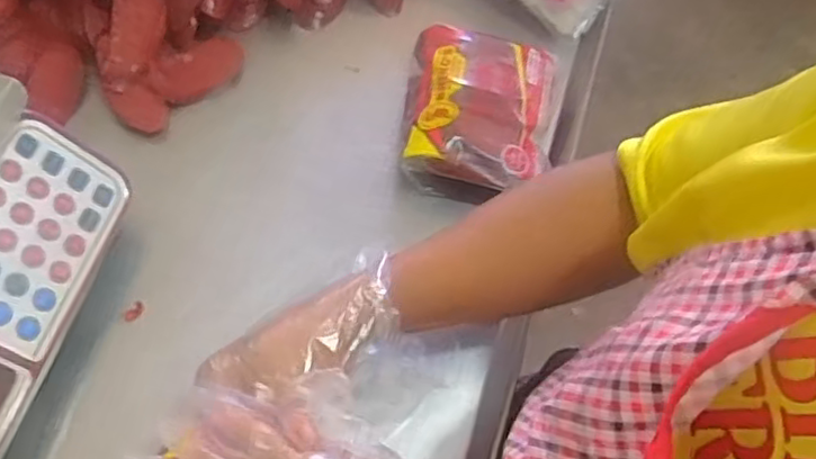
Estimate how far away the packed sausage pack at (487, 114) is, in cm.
54.8
